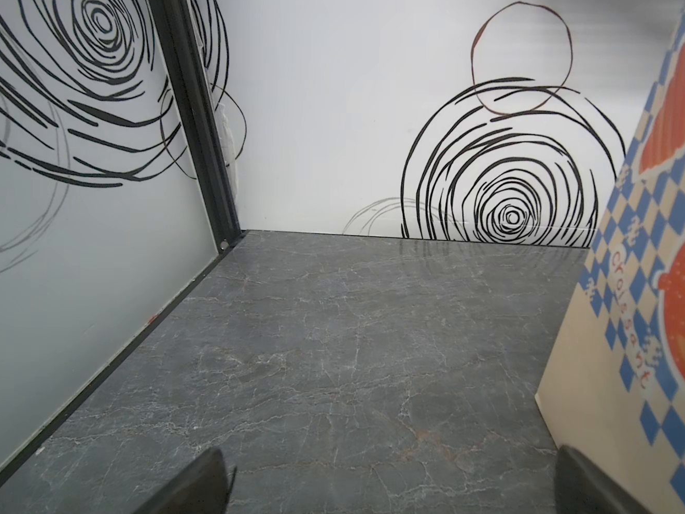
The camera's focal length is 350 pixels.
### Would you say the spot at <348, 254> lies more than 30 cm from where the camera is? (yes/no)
yes

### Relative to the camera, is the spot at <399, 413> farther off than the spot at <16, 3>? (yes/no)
no

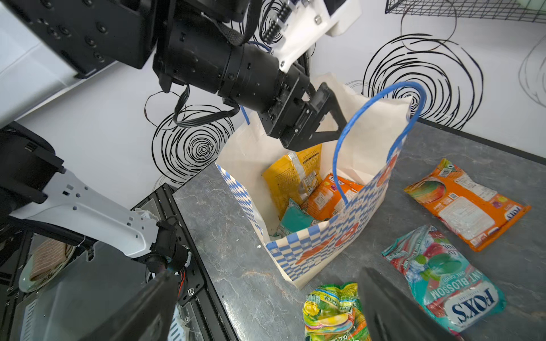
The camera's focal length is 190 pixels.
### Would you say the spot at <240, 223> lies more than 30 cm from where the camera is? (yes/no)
yes

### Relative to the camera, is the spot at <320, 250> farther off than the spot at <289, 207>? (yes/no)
no

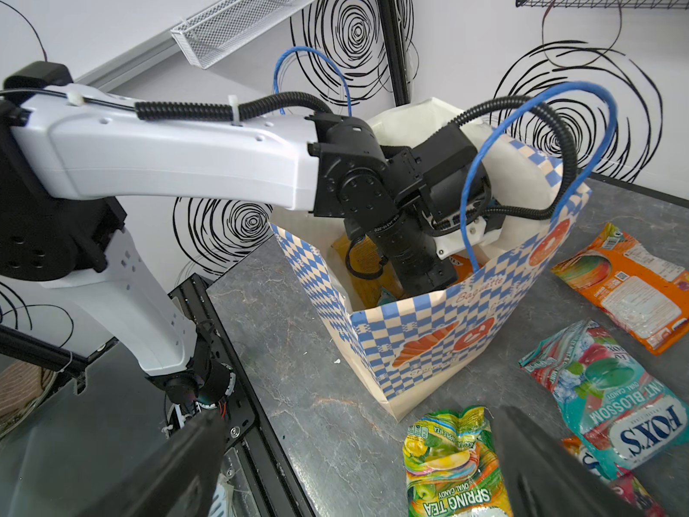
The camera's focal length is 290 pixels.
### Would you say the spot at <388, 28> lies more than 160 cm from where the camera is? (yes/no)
no

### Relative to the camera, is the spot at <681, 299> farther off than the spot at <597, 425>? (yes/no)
yes

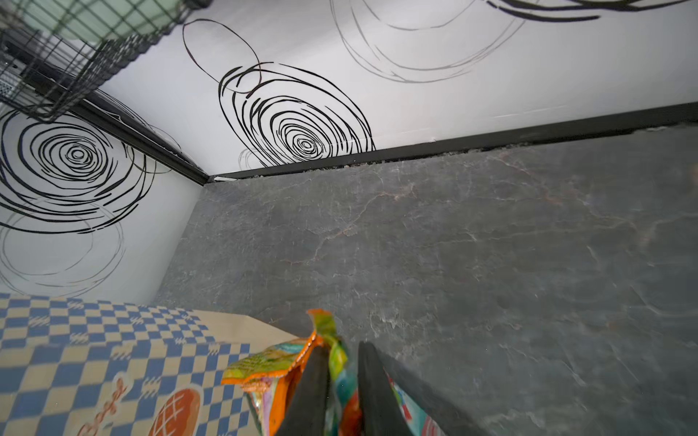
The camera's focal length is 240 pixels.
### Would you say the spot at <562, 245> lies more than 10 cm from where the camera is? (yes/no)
yes

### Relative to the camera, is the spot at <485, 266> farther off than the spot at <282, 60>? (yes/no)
no

